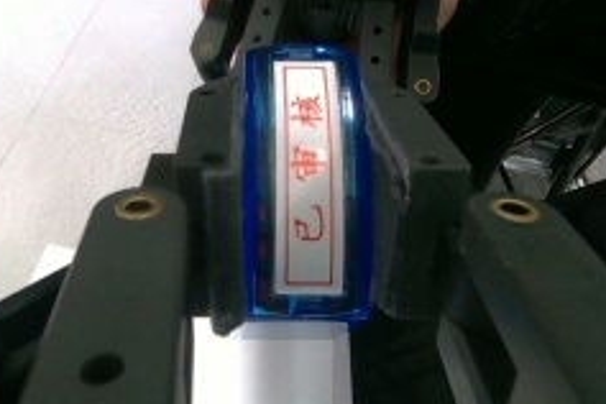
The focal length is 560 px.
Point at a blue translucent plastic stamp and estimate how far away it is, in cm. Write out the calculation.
Pixel: (305, 134)
Endpoints: (306, 47), (306, 315)
Span in pixels = 315 - 47 = 268 px
Actual span ≈ 5.6 cm
Depth = focal length × actual span / span in pixels = 560 × 5.6 / 268 = 11.7 cm
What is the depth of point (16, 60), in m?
0.378
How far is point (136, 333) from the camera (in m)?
0.058
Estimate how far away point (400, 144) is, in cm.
9.4
